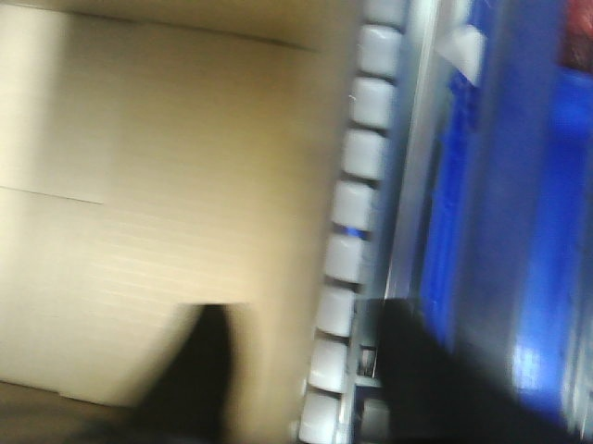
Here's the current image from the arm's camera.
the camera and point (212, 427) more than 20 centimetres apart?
no
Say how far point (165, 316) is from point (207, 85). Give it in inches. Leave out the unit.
6.5
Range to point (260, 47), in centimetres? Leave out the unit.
32.6
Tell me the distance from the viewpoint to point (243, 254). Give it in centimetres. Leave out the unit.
31.3
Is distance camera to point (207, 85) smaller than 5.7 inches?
no
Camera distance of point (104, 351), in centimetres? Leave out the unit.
31.7
